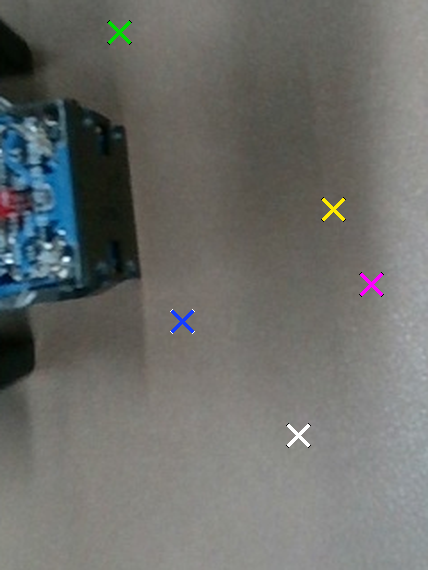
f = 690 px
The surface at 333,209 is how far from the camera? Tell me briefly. 134 mm from the camera.
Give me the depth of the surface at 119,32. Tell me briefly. Close to 143 mm.
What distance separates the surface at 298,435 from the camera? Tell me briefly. About 138 mm.
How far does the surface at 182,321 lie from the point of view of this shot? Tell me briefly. The surface at 182,321 sits about 143 mm away.
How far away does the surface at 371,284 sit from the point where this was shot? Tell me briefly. 133 mm.
